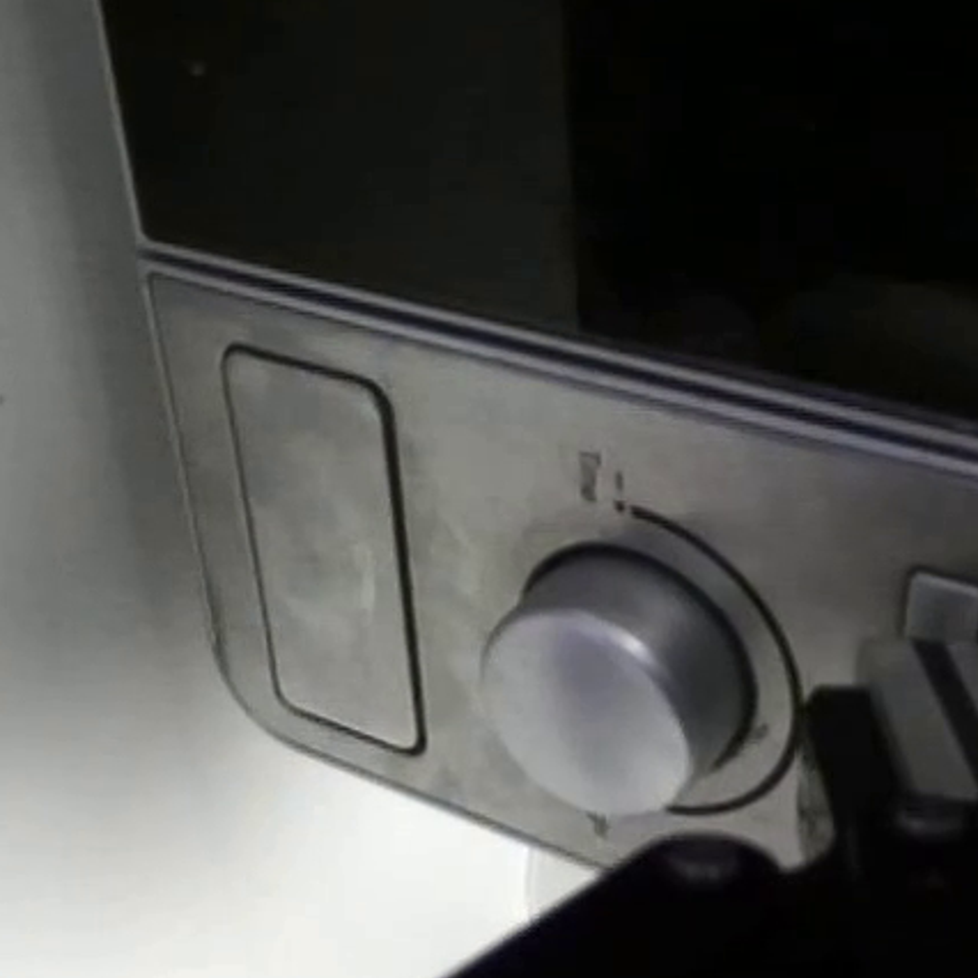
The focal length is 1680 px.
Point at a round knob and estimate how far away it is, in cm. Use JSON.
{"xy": [614, 671], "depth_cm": 18.4}
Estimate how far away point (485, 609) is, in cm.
20.3
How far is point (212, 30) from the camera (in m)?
0.181
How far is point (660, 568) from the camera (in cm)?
18.4
